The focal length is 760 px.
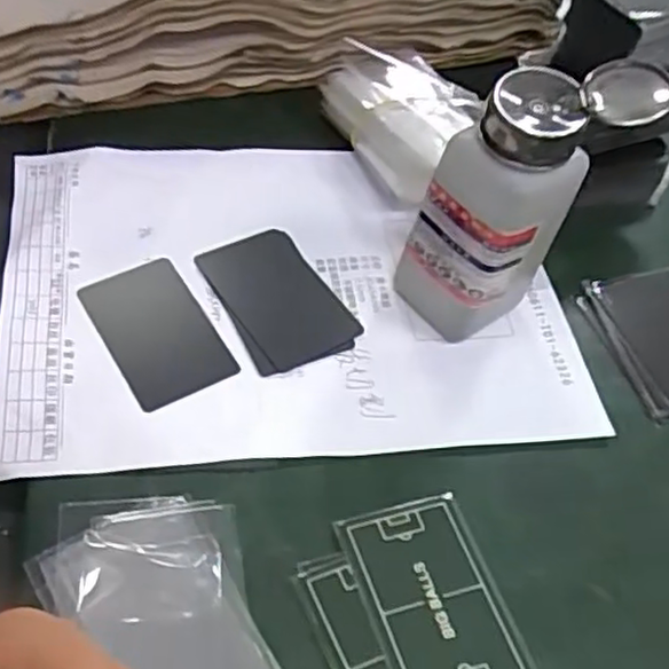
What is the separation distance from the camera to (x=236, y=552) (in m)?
0.32

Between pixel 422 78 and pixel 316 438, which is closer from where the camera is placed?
pixel 316 438

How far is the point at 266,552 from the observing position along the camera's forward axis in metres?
0.32

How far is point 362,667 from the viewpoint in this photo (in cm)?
30.2

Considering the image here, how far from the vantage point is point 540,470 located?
14.53 inches

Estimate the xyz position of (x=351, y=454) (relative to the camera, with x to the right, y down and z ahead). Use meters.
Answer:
(0.006, 0.057, 0.361)

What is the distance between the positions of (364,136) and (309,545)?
26.1 cm

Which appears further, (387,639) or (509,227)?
(509,227)

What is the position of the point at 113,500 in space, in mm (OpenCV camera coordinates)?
(-99, 74, 326)

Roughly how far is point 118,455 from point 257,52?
286mm

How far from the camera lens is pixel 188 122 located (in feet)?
1.65

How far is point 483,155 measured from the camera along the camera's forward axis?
13.43 inches

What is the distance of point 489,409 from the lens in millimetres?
386

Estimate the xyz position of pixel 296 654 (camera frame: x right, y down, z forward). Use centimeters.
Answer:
(-1.7, 13.0, 30.3)

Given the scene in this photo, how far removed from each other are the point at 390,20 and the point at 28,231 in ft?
0.89

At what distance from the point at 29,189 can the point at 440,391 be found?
26.0 cm

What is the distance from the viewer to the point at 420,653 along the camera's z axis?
0.31m

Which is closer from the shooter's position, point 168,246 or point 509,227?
point 509,227

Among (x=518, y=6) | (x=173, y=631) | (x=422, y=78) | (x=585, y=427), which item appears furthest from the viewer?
(x=518, y=6)

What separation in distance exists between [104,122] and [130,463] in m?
0.25

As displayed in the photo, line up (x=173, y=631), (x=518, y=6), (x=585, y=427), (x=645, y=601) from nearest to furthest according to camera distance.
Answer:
(x=173, y=631) < (x=645, y=601) < (x=585, y=427) < (x=518, y=6)

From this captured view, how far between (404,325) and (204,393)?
115 mm

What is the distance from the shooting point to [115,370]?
370 millimetres
